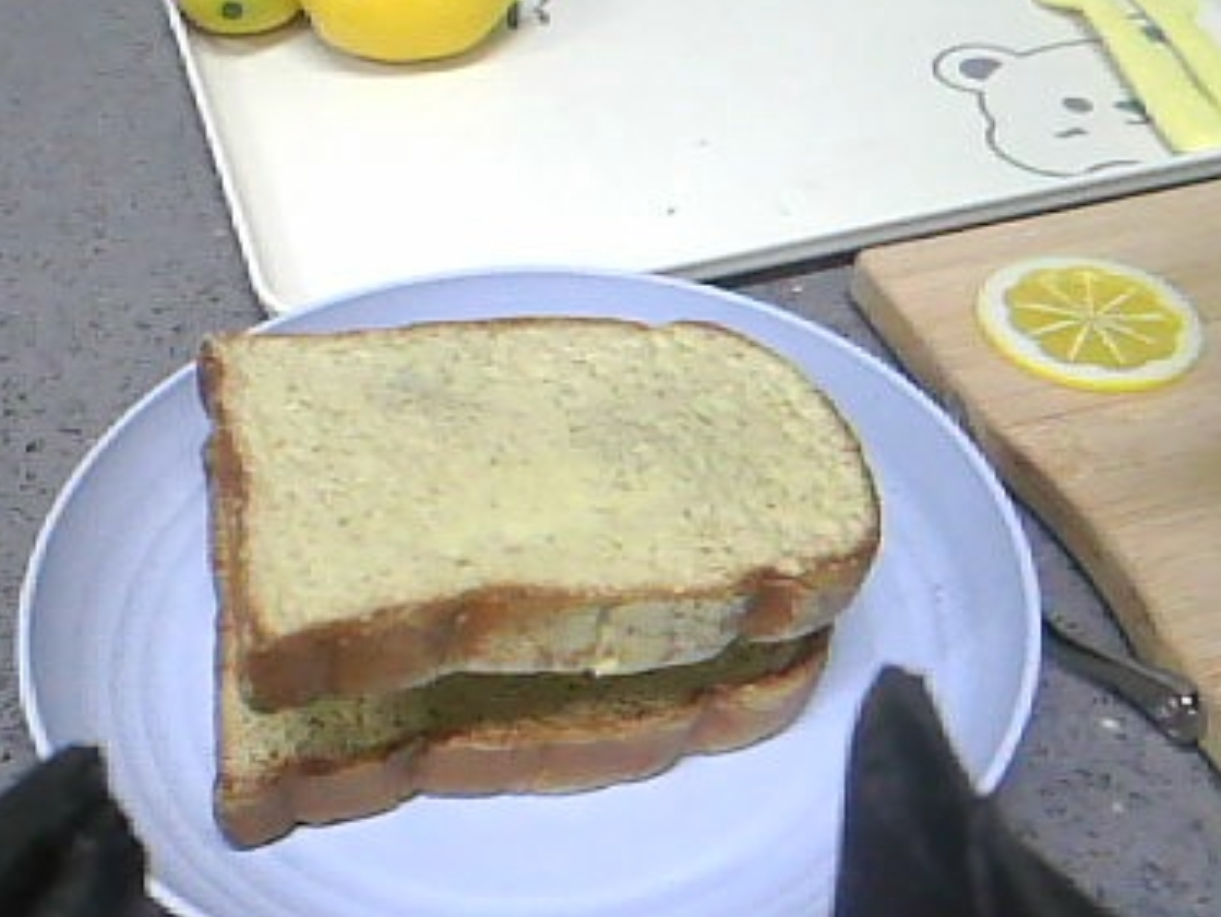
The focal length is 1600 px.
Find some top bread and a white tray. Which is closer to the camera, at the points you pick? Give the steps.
Top bread: at (541, 492), depth ≈ 34.0 cm
White tray: at (761, 60), depth ≈ 58.5 cm
Compare the depths: 34.0 < 58.5
Answer: top bread
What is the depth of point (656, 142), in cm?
54.6
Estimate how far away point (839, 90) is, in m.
0.568
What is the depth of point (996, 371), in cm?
42.7
